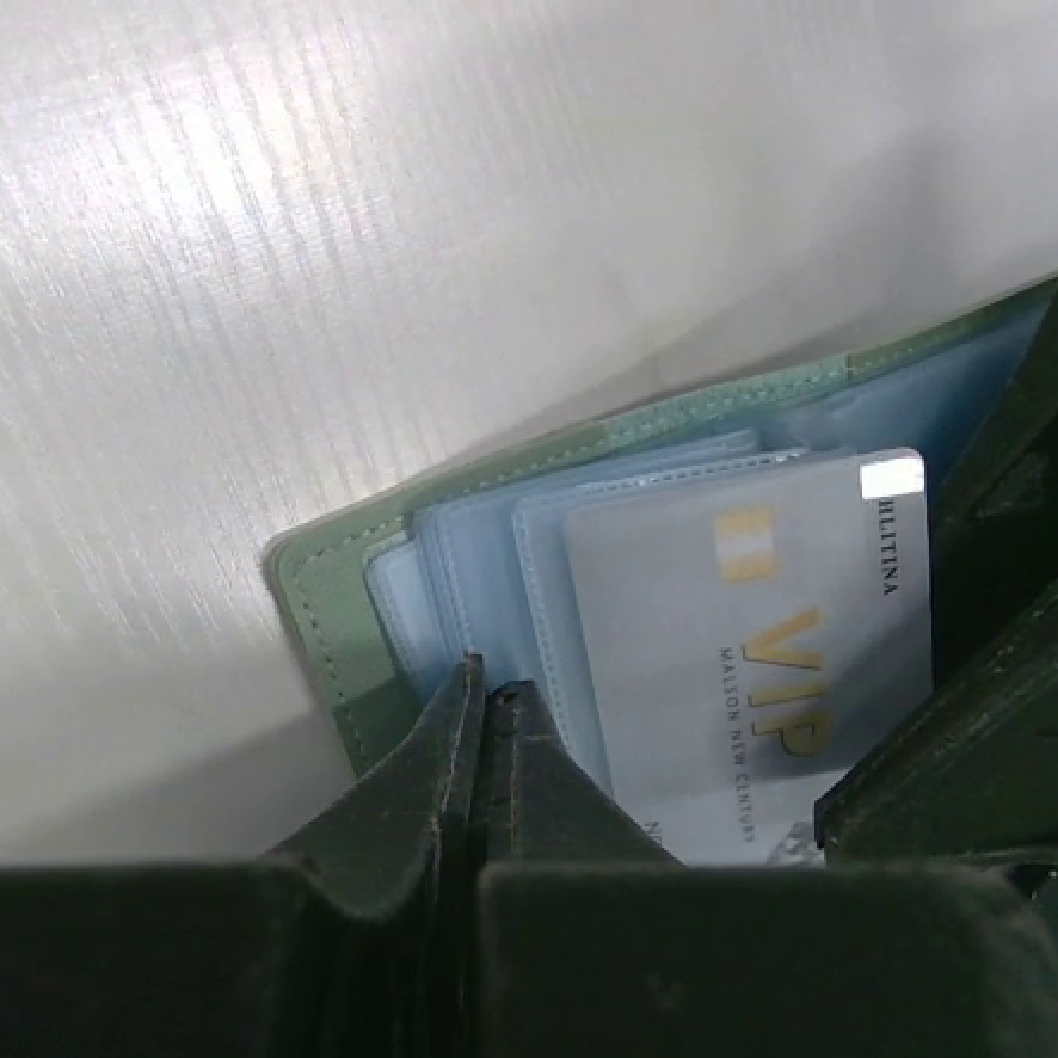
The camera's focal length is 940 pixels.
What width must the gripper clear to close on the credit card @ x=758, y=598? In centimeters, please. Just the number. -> 5.2
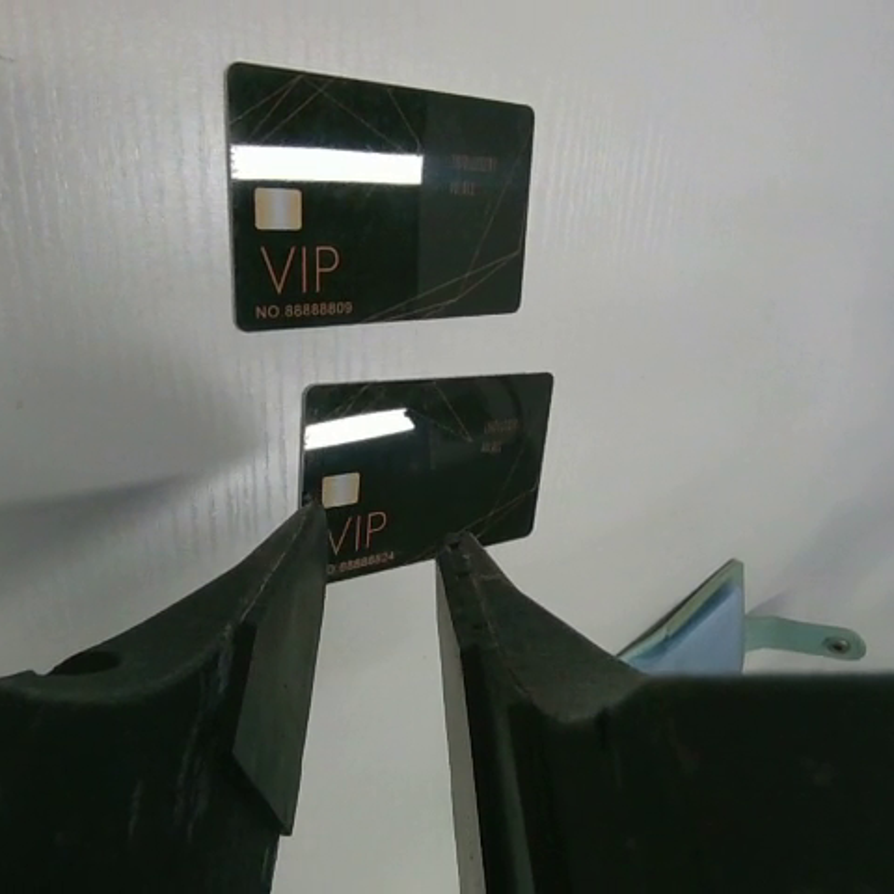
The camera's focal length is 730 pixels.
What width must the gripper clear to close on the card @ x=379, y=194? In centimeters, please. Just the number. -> 5.3
